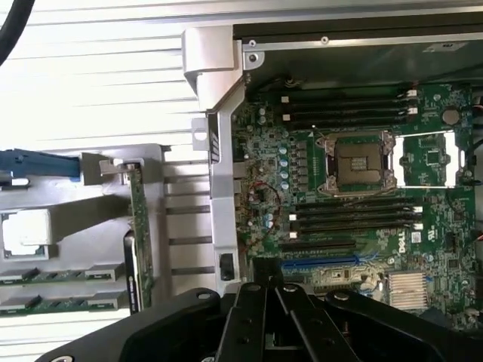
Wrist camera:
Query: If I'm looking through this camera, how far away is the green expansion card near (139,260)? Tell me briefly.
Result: Roughly 29.9 cm.
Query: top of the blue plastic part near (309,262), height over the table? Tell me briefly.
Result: Its top is 2.1 cm up.
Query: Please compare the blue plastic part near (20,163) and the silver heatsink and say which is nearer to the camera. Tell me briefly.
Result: The blue plastic part is nearer.
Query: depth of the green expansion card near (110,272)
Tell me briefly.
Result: The depth is 34.9 cm.
